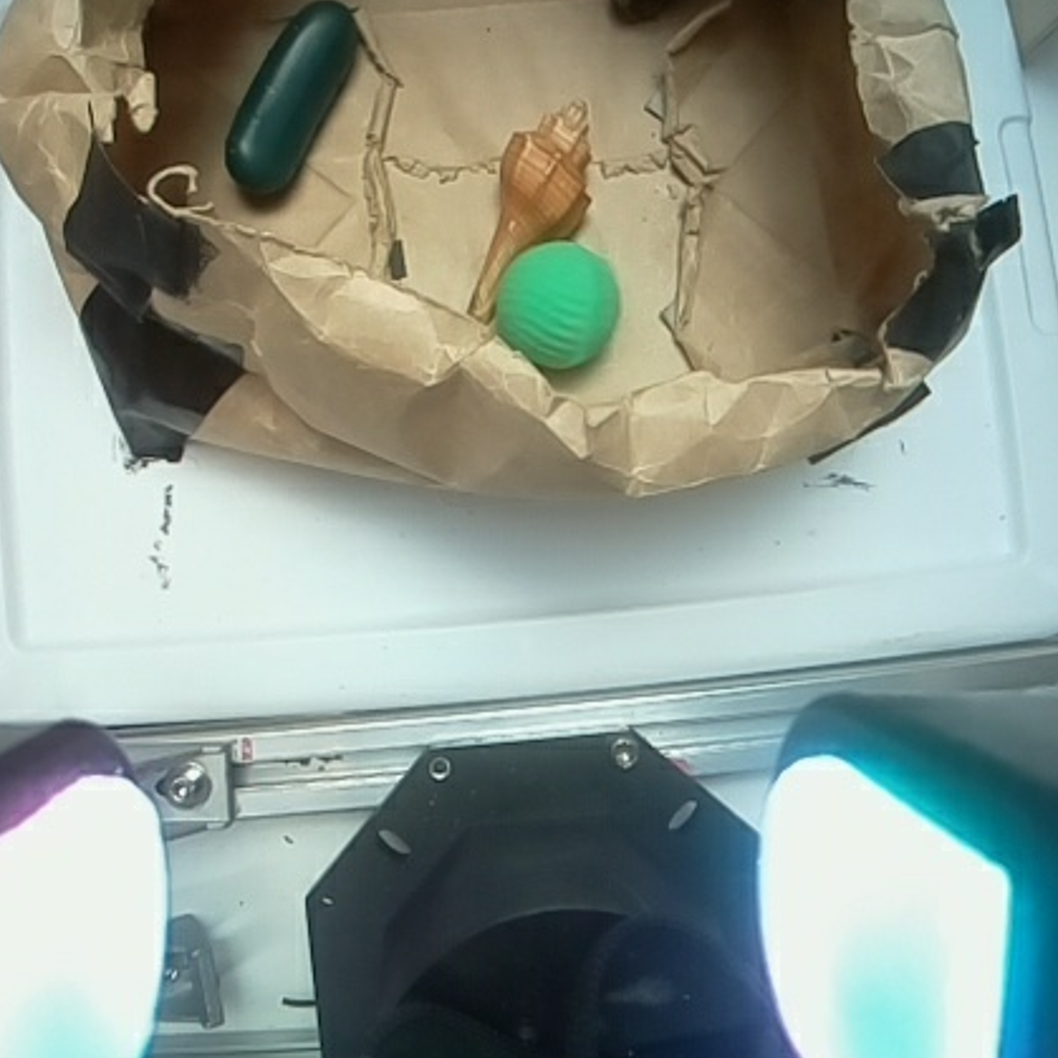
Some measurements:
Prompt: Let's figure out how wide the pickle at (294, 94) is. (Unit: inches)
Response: 1.1

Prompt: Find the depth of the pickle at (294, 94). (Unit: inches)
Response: 10.7

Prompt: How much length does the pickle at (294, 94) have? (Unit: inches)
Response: 2.9

